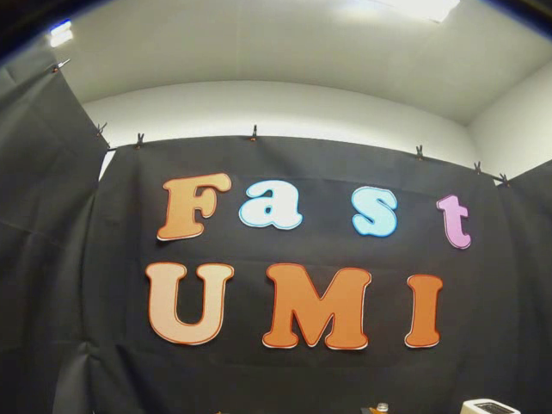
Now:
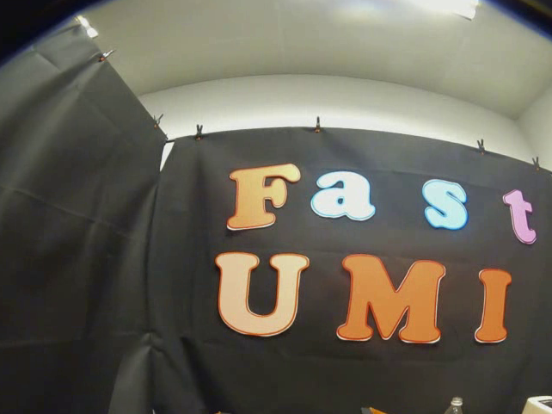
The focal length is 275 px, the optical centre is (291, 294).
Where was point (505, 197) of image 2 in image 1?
[439, 203]
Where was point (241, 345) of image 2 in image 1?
[171, 353]
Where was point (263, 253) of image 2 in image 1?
[190, 263]
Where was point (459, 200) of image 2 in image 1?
[389, 206]
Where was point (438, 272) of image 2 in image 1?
[364, 279]
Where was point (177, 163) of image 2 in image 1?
[116, 172]
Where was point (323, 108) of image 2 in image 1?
[263, 116]
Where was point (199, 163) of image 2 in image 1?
[136, 173]
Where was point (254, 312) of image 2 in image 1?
[182, 321]
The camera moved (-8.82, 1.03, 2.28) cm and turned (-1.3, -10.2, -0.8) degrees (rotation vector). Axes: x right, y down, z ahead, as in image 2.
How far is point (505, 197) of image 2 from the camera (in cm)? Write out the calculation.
Match in image 1: (439, 203)
Lens distortion: too large to triangulate
Estimated depth ≈ 78.0 cm
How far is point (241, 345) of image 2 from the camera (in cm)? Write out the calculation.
Match in image 1: (171, 353)
Lens distortion: too large to triangulate
Estimated depth ≈ 92.7 cm
